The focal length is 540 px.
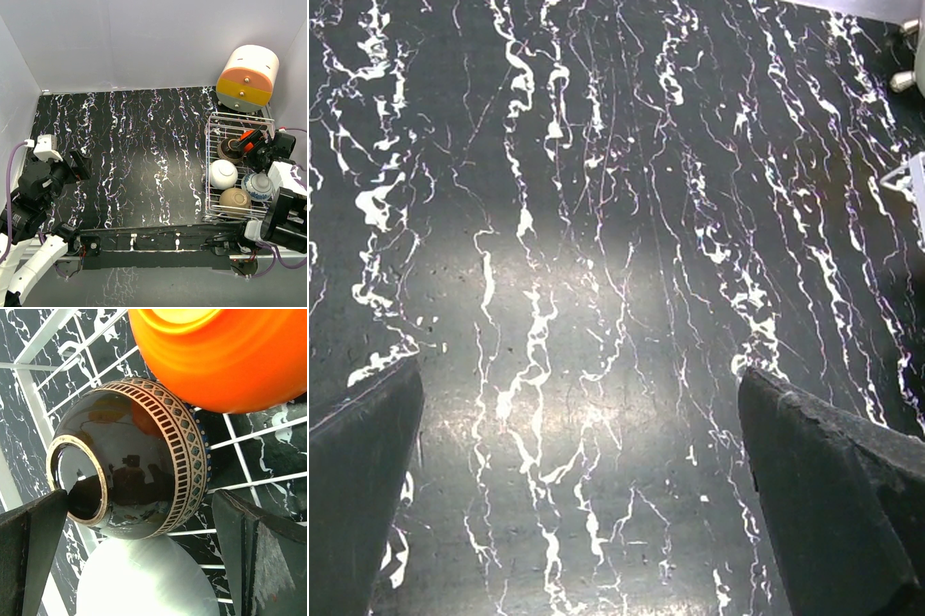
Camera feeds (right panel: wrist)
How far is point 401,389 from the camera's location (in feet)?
0.421

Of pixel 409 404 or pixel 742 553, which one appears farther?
pixel 742 553

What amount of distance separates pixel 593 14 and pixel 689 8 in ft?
0.440

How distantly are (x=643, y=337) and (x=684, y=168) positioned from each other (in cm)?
19.4

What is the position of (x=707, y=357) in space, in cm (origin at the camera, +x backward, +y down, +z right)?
(-48.4, 4.4, 8.0)

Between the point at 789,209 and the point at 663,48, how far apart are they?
0.232 m

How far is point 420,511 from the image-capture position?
14.15 inches

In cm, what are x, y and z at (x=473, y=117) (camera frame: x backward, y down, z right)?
(-48.8, -17.6, -13.3)

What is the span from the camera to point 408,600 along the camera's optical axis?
1.112 ft

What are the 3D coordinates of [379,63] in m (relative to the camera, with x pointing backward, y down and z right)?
(-0.473, -0.224, -0.217)

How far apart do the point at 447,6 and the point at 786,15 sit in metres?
0.446

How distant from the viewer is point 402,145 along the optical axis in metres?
0.452

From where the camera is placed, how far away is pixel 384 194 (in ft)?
1.412

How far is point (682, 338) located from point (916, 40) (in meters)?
0.633

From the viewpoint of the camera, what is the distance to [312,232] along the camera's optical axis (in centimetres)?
39.9

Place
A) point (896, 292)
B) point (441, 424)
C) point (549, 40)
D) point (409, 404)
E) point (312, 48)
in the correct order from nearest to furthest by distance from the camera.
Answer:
point (409, 404) < point (441, 424) < point (312, 48) < point (549, 40) < point (896, 292)

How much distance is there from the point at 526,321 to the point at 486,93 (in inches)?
9.12

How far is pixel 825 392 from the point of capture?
516 millimetres

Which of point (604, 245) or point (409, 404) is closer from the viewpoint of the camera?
point (409, 404)

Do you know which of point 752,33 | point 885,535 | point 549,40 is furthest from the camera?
point 752,33

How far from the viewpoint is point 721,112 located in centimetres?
60.3

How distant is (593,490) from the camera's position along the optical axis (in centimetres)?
40.7

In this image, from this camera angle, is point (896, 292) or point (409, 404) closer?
point (409, 404)
